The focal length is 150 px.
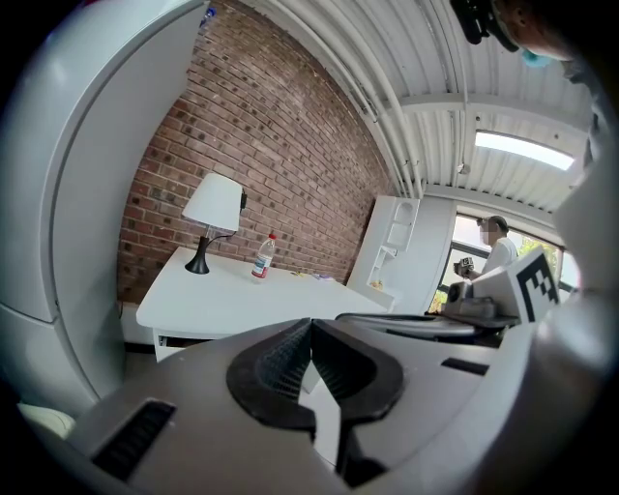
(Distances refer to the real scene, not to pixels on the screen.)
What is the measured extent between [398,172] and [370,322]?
270.3cm

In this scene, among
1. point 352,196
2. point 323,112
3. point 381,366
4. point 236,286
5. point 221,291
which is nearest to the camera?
point 381,366

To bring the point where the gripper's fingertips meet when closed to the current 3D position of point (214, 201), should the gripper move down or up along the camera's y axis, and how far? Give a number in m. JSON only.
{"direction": "up", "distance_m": 0.200}

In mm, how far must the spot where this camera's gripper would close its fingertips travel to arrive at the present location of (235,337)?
64

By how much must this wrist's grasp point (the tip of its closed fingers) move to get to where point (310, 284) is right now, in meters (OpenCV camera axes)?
(-0.001, 0.202, 0.835)

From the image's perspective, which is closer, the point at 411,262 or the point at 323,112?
the point at 323,112

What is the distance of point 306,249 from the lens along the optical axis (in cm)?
130.4

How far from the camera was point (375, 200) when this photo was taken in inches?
79.43

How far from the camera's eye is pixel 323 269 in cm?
156.0

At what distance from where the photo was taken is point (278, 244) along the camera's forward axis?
3.572 feet

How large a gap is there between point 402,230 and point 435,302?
1902 millimetres

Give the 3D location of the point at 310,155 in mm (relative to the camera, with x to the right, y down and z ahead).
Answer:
(9, -731, 1061)

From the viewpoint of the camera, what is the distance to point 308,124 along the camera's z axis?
951 mm

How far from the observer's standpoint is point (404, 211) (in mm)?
1621

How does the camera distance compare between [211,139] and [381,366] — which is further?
[211,139]

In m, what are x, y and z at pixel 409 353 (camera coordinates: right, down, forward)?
(0.046, 0.050, 0.051)

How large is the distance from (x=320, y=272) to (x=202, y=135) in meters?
1.473

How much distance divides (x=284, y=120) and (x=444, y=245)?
10.056 ft

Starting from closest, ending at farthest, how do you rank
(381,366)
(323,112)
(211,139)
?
(381,366)
(211,139)
(323,112)

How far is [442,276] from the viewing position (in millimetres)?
2198

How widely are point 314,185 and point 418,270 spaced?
2.466 meters

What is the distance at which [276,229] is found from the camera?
104.3 centimetres

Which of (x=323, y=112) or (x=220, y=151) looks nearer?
(x=220, y=151)

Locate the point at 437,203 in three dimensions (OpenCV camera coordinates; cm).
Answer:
(253.6, -84.8, 229.4)

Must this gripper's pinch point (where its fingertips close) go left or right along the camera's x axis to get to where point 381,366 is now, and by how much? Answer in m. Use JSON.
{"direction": "right", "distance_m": 0.022}

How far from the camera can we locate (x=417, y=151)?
5.908ft

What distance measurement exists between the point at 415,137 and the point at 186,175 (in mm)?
2711
